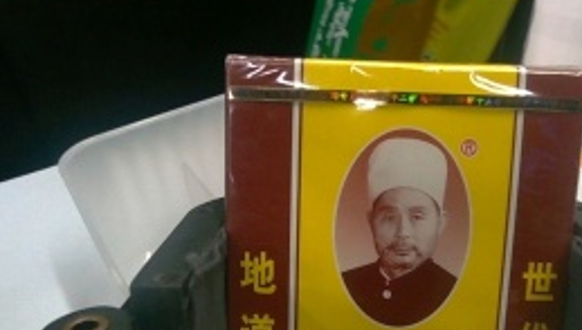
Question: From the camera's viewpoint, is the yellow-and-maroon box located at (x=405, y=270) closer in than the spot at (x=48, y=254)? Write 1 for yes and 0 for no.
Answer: 1

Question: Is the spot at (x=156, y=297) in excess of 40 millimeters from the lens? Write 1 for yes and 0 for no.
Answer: 1

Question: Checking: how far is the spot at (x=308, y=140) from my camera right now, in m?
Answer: About 0.079 meters.

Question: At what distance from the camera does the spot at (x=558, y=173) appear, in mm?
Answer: About 75 millimeters.

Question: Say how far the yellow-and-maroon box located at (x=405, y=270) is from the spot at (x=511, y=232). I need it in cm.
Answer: About 1.9 centimeters.

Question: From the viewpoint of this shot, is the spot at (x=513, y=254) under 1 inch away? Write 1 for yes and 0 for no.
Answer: 0

